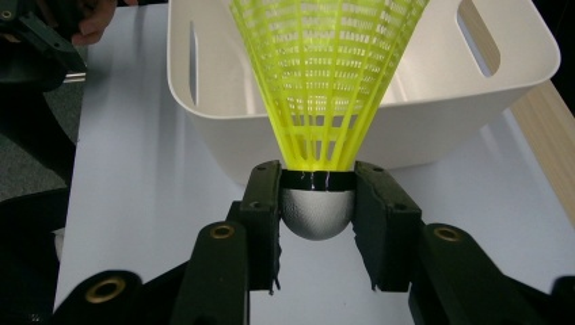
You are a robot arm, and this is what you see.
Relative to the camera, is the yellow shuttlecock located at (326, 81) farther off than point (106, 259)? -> no
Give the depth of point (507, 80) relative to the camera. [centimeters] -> 23.4 centimeters
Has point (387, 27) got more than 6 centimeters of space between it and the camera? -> yes
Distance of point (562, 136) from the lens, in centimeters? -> 36.4 centimeters
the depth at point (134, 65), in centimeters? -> 36.9 centimeters
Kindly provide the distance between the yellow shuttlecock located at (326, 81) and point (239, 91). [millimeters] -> 284 millimeters
